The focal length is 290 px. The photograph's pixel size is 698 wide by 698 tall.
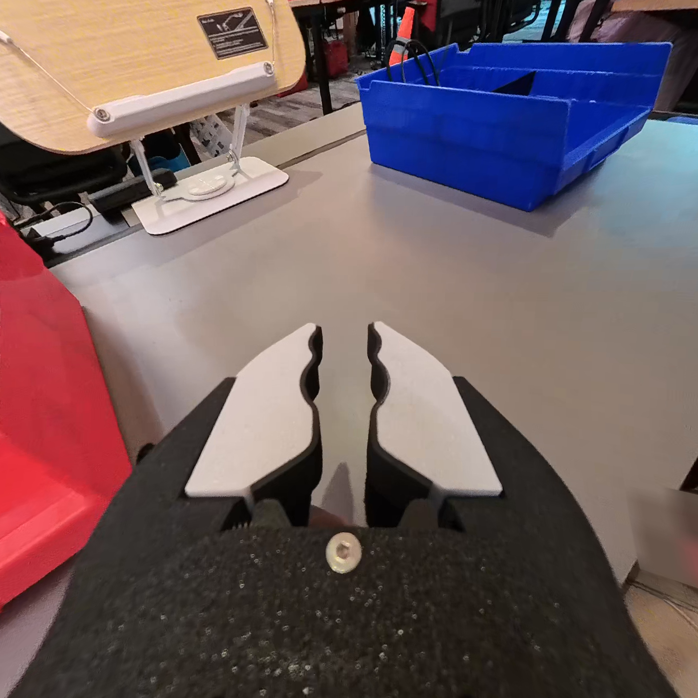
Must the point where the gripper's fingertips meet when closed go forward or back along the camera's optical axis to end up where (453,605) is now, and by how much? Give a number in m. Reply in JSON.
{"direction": "back", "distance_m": 0.100}

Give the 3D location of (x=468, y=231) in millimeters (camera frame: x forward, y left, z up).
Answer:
(324, -132, 130)

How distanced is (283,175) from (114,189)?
0.260 meters

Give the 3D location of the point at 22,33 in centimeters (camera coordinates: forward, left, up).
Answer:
(26.3, 29.3, 28.3)

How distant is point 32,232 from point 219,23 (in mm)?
363

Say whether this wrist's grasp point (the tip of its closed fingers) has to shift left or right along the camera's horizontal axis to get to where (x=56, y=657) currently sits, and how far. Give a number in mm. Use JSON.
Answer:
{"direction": "left", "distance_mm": 40}

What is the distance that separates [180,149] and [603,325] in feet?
8.110

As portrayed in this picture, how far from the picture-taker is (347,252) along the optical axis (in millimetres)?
327

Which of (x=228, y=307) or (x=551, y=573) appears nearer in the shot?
(x=551, y=573)

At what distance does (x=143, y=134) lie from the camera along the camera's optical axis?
318mm

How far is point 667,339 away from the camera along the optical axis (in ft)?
0.694

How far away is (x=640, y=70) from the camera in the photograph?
1.096ft

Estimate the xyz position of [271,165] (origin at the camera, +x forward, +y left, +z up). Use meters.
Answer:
(0.516, 0.136, 0.323)

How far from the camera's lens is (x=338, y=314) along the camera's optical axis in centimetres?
26.8

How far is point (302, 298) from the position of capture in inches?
11.35

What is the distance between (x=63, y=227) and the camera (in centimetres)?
45.7

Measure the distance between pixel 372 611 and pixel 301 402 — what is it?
50 millimetres

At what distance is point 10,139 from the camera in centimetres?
114.3

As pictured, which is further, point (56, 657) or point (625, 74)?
point (625, 74)

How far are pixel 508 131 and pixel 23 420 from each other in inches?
16.44

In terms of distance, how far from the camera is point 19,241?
25.7cm

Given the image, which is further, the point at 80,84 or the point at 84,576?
the point at 80,84

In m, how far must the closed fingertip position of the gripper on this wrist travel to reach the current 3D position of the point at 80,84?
0.386

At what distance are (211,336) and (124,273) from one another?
18.5 cm

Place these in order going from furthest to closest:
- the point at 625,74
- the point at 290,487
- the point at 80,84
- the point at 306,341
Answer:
the point at 625,74 → the point at 80,84 → the point at 306,341 → the point at 290,487

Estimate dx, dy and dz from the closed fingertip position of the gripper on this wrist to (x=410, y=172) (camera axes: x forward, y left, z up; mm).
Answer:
(277, -89, 243)

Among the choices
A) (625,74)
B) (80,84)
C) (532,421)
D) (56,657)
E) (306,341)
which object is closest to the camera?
(56,657)
